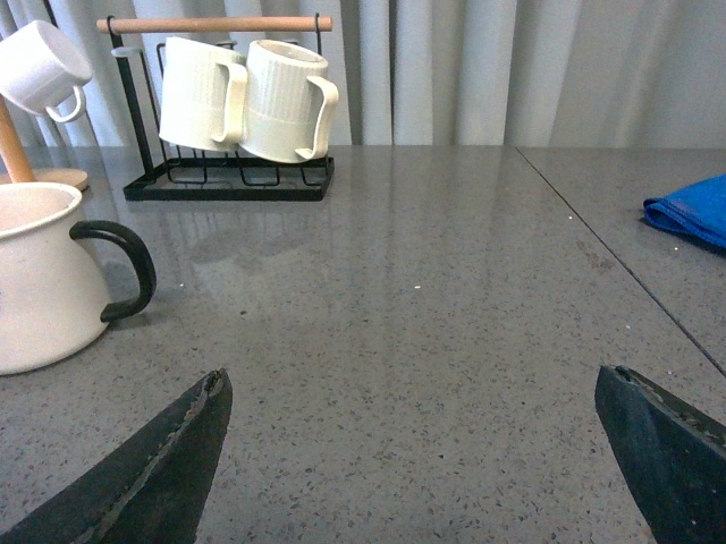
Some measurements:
lateral move to align with the blue cloth at (692, 210)	Right: 11.1 inches
finger-to-cup at (40, 279) gap	8.9 inches
fingertip plane to the blue cloth at (692, 210)	11.8 inches
